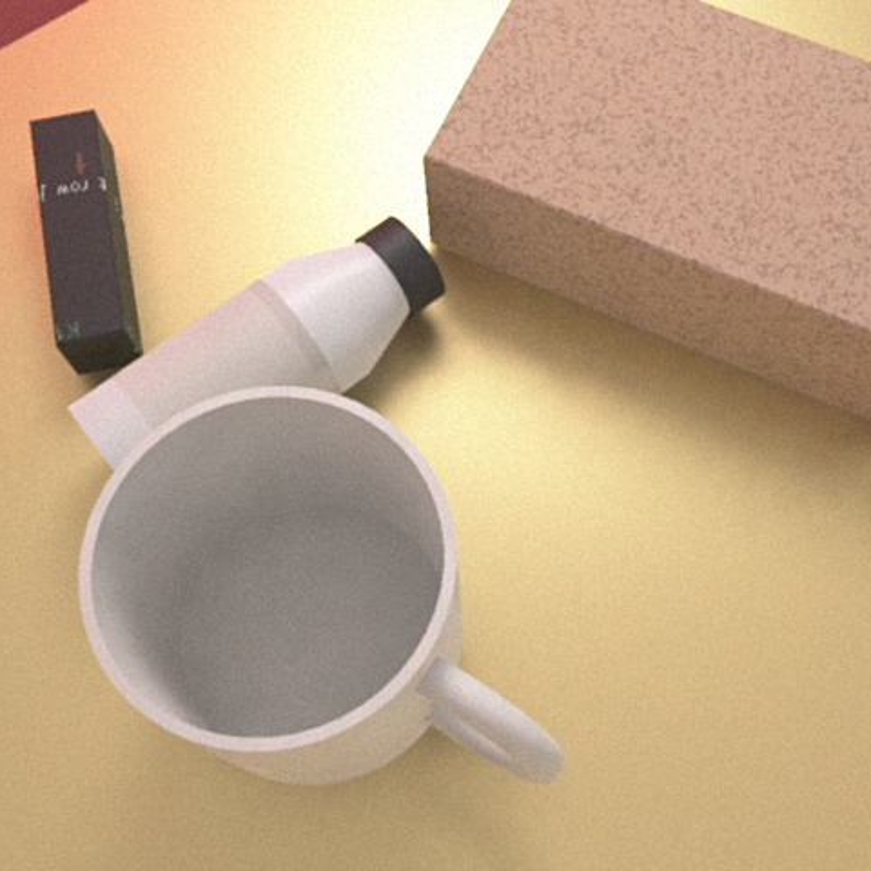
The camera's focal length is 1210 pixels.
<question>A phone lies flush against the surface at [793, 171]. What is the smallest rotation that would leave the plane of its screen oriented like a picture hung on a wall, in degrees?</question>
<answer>about 90°</answer>
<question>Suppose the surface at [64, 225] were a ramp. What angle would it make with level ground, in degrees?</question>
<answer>about 0°</answer>
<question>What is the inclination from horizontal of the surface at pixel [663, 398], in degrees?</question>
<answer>about 0°</answer>
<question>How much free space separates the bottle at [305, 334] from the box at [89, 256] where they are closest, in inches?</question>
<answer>about 0.5 inches</answer>
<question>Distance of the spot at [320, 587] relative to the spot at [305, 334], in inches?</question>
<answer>about 3.0 inches</answer>
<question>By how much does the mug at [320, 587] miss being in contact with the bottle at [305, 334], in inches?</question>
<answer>about 0.3 inches</answer>
